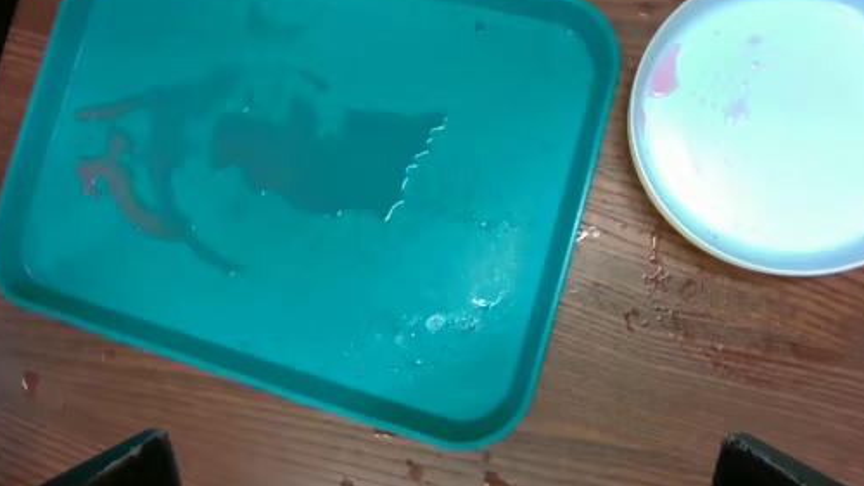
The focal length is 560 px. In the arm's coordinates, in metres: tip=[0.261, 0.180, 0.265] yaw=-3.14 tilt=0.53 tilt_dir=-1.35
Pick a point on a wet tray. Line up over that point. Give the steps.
Wet tray: at (292, 199)
Where the gripper would land: (497, 344)
Gap right in the picture ~ -0.142 m
Gap up in the picture ~ 0.097 m
Picture right, in the arm's axes = (cos(yaw), sin(yaw)) = (cos(-3.14), sin(-3.14)) = (-1.000, -0.002)
Picture up, in the arm's axes = (-sin(yaw), cos(yaw)) = (0.002, -1.000)
Move = gap right * picture right + gap up * picture up = -0.142 * (-1.000, -0.002) + 0.097 * (0.002, -1.000) = (0.142, -0.097) m
Target = tip + move = (0.261, 0.180) + (0.142, -0.097) = (0.403, 0.083) m
Length of the move = sqrt(0.142**2 + (-0.097)**2) = 0.172 m
Lined up to begin with (within 0.02 m)? 0.172 >= 0.02, so no
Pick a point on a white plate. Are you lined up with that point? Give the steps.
White plate: at (802, 108)
Where the gripper would land: (497, 344)
Gap right in the picture ~ 0.189 m
Gap up in the picture ~ 0.148 m
Picture right, in the arm's axes = (cos(yaw), sin(yaw)) = (cos(-3.14), sin(-3.14)) = (-1.000, -0.002)
Picture up, in the arm's axes = (-sin(yaw), cos(yaw)) = (0.002, -1.000)
Move = gap right * picture right + gap up * picture up = 0.189 * (-1.000, -0.002) + 0.148 * (0.002, -1.000) = (-0.189, -0.148) m
Target = tip + move = (0.261, 0.180) + (-0.189, -0.148) = (0.072, 0.032) m
Length of the move = sqrt((-0.189)**2 + (-0.148)**2) = 0.240 m
Lined up (within 0.02 m)? 0.240 >= 0.02, so no
